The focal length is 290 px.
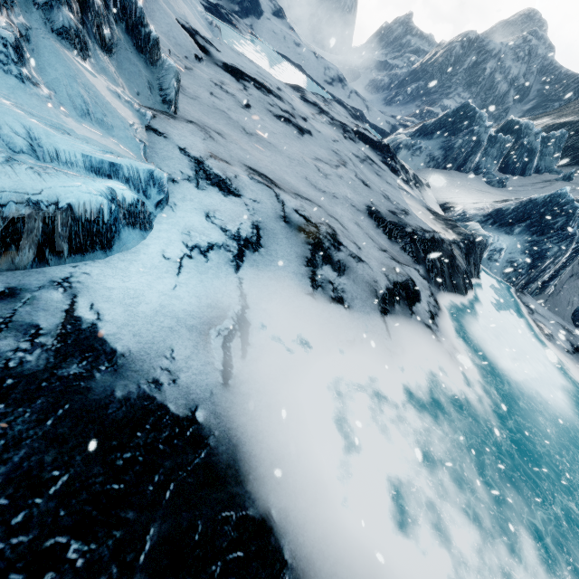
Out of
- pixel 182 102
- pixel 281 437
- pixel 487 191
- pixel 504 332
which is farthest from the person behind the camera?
pixel 487 191

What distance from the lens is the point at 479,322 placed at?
1107cm

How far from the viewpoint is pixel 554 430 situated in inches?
332

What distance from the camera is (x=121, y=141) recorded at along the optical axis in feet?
16.0

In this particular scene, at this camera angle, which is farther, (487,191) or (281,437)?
(487,191)

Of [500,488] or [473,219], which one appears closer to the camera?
[500,488]

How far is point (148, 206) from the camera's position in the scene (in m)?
4.42

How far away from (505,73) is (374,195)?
75.1 m

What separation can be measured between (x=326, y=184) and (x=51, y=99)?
25.3ft

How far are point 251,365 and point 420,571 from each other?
10.4 feet

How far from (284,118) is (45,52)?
9904 mm

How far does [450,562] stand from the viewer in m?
3.80

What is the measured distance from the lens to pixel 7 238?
2701 millimetres

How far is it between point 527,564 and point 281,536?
466cm

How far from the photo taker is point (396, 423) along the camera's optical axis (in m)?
4.88

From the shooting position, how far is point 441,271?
10.4 m

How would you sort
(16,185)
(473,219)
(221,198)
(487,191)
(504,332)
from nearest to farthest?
(16,185), (221,198), (504,332), (473,219), (487,191)

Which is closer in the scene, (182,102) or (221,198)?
(221,198)

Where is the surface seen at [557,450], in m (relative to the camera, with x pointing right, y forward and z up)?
(7.10, 7.67, -4.28)

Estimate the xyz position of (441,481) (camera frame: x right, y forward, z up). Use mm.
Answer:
(2444, 4641, -3082)

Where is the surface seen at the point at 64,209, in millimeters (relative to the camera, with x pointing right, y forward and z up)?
(-2214, 2852, 789)

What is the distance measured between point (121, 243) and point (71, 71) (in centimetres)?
317

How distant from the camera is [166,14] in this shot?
35.4 feet
